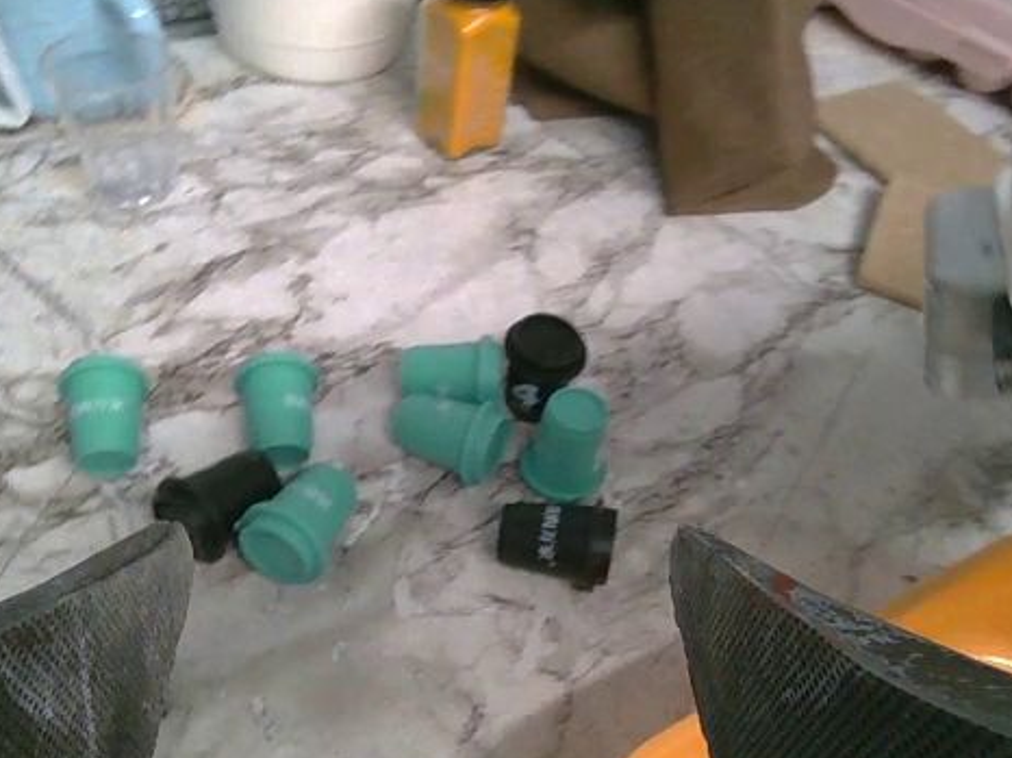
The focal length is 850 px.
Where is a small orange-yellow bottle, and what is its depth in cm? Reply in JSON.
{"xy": [467, 14], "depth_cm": 44.4}
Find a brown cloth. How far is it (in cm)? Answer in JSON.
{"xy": [665, 18], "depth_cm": 45.6}
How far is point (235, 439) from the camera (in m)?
0.367
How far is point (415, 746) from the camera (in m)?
0.293
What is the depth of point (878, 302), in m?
0.462
